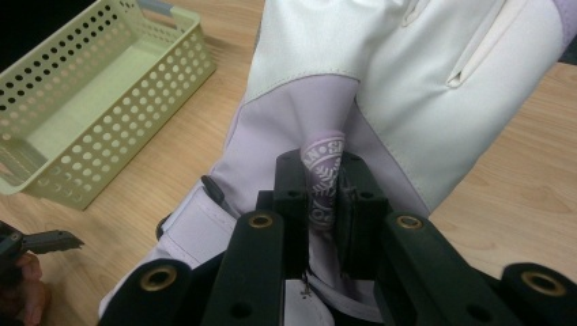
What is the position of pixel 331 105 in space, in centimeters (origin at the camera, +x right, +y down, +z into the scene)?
(1.2, -1.6, 8.1)

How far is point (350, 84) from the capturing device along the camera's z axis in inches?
3.17

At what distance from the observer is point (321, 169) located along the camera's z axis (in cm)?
8.1

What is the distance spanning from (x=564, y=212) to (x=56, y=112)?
25.84 inches

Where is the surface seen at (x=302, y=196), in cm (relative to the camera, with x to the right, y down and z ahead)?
(0.3, 0.8, 7.0)

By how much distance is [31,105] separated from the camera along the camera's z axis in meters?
0.43

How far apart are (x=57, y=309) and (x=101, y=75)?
0.36 metres

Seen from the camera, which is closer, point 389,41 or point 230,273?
point 230,273

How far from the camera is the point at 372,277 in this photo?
2.98 inches

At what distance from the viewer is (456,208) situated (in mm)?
288

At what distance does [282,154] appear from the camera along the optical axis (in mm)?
95

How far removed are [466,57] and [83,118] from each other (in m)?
0.51

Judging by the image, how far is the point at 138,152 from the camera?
391 mm

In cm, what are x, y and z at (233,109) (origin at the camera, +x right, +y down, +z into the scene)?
(-7.4, -7.3, 40.2)

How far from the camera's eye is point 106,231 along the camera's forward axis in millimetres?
342

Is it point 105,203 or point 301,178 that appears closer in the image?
point 301,178

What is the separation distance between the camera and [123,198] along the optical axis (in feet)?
1.18

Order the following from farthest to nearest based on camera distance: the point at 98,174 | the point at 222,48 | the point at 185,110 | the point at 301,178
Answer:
the point at 222,48, the point at 185,110, the point at 98,174, the point at 301,178

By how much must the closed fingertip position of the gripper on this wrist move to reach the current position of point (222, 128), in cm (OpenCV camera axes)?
(-9.5, -5.2, 27.7)

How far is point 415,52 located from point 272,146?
5.1 centimetres

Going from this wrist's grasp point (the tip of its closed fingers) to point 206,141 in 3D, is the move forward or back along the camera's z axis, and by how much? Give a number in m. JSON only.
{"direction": "forward", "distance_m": 0.270}

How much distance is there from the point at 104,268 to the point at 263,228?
1.104ft

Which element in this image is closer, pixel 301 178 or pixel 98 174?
pixel 301 178

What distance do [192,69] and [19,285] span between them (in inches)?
11.74

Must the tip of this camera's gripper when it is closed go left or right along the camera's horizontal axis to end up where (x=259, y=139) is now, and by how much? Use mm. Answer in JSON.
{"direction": "left", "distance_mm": 19}

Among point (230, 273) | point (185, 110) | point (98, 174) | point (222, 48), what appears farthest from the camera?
point (222, 48)

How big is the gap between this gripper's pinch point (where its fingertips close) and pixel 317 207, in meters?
0.03
